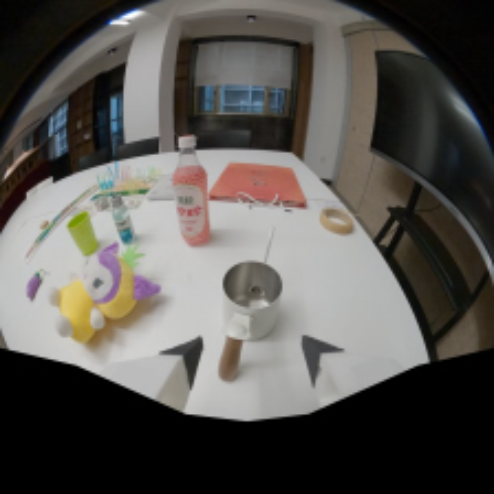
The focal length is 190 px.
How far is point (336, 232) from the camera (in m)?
0.467
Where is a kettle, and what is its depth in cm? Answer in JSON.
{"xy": [252, 298], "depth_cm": 29.3}
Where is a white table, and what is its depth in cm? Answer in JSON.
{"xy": [364, 276], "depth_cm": 35.3}
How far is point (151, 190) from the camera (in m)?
0.609
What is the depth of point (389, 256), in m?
1.210
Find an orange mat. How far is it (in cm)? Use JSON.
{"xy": [259, 181], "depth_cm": 66.6}
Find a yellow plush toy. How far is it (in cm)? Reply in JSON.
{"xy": [93, 298], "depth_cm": 20.8}
